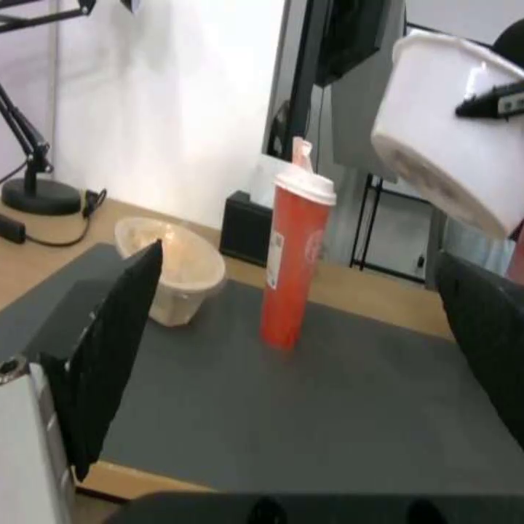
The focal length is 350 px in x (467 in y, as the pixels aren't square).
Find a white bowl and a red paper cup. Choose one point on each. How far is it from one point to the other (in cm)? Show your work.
White bowl: pixel (194, 266), depth ~ 55.0 cm
Red paper cup: pixel (306, 197), depth ~ 43.9 cm
Offset in the image plane ~ 17.4 cm
Depth offset = 55.0 - 43.9 = 11.1 cm
Distance = sqrt(offset in the image plane**2 + depth offset**2) = sqrt(17.4**2 + 11.1**2) = 20.6 cm
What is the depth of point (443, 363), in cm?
58.6
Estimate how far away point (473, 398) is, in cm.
51.6
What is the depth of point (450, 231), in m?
1.360
